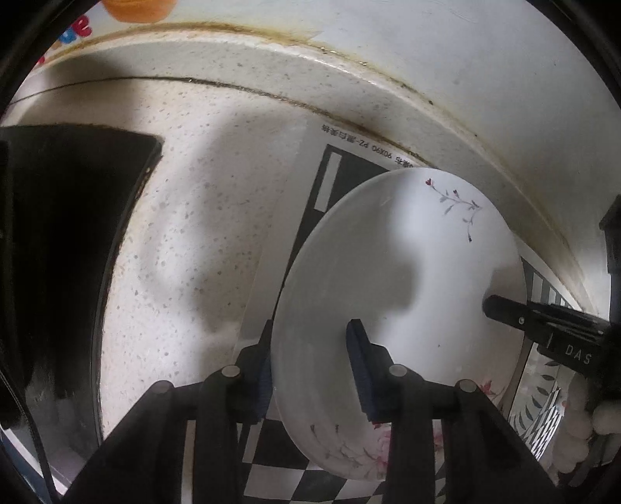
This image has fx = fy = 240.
the point at (x=361, y=302) depth value = 131 millimeters
distance between the point at (x=202, y=201) and the point at (x=356, y=334) = 123 millimeters
more distant: the point at (x=435, y=390) or the point at (x=379, y=76) = The point at (x=379, y=76)
distance camera to the point at (x=202, y=201) = 141 millimeters
closer one (the point at (x=356, y=334), the point at (x=205, y=140)) = The point at (x=356, y=334)
